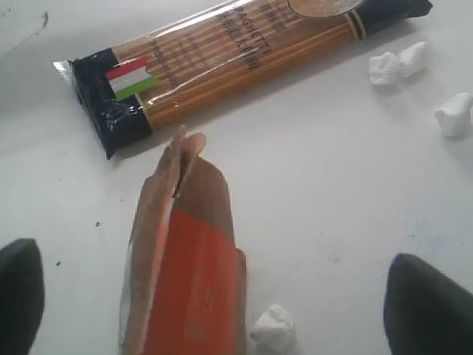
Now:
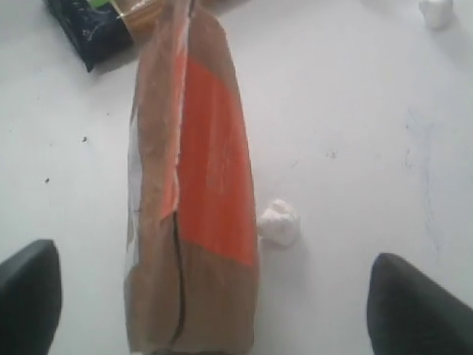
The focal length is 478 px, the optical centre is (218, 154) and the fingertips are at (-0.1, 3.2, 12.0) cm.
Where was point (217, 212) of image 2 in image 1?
out of view
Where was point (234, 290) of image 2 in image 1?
out of view
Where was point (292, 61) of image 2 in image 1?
[304, 160]
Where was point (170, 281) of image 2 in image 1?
out of view
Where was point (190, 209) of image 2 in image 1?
out of view
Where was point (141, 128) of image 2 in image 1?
[135, 260]
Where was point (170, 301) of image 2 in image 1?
out of view
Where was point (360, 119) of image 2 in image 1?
[366, 224]
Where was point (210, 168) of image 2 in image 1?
[190, 318]
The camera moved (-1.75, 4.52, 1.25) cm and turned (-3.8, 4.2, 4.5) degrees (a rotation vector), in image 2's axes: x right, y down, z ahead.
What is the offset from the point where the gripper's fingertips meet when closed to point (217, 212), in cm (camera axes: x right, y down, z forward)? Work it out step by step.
In image 1: out of view, so can't triangulate
Estimated depth ≈ 17.4 cm
Right of the camera = (x - centre x) * depth / focal length = (217 - 218) * 17.4 / 478 = 0.0 cm
Down from the camera = (y - centre y) * depth / focal length = (212 - 154) * 17.4 / 478 = 2.1 cm
From the fingertips = (right, down, depth) - fingertips = (0.0, 2.1, 17.4) - (-0.1, 3.2, 12.0) = (0.1, -1.1, 5.4) cm
Between the fingers? no
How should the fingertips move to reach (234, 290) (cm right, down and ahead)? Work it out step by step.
In image 1: out of view, so can't triangulate
Estimated depth ≈ 18.6 cm
Right of the camera = (x - centre x) * depth / focal length = (234 - 218) * 18.6 / 478 = 0.6 cm
Down from the camera = (y - centre y) * depth / focal length = (290 - 154) * 18.6 / 478 = 5.3 cm
From the fingertips = (right, down, depth) - fingertips = (0.6, 5.3, 18.6) - (-0.1, 3.2, 12.0) = (0.7, 2.1, 6.6) cm
Between the fingers? no
